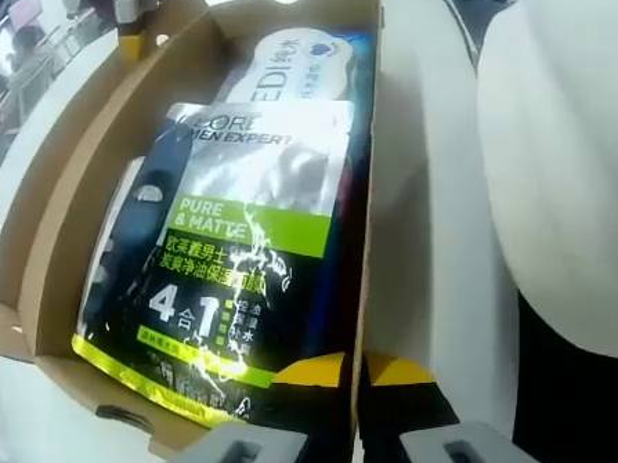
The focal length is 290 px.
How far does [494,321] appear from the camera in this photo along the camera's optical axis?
13.9 cm

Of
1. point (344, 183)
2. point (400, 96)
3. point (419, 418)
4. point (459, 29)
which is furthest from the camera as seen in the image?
point (459, 29)

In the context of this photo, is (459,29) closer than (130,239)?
No

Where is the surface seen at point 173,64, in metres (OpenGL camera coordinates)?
(-0.106, 0.122, -0.175)

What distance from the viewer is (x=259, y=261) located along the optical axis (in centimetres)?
11.5

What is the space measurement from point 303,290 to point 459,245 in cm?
10.9

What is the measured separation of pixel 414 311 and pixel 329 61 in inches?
6.30

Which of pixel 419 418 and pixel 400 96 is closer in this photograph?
pixel 419 418

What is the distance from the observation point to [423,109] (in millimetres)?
212

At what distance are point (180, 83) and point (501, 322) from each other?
10.71 inches

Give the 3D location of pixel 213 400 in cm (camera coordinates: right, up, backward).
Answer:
(-3.9, -6.5, -9.6)

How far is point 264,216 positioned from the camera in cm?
12.2

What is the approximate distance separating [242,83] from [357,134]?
0.284 ft

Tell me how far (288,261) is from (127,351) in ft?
0.287

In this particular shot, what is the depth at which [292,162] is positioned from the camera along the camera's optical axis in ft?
0.431

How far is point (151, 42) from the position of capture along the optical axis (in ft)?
0.581

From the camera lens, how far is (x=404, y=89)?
22.5 cm

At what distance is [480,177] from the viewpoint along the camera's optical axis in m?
0.178

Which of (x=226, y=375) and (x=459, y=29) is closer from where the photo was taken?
(x=226, y=375)

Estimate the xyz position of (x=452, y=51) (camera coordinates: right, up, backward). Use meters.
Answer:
(0.148, 0.195, -0.243)

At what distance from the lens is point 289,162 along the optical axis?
0.132 m

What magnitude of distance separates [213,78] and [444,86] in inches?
8.12

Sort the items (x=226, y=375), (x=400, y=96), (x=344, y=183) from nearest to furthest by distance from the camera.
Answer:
(x=226, y=375) < (x=344, y=183) < (x=400, y=96)
